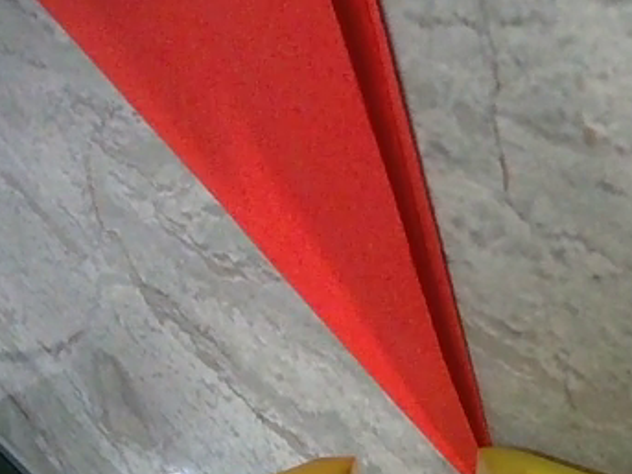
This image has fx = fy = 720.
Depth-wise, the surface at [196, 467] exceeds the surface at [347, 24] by 9.2 cm.
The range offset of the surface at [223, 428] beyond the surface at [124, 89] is 2.2 cm.
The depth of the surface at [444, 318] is 9.1 cm.
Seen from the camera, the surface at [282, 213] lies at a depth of 10.9 cm.
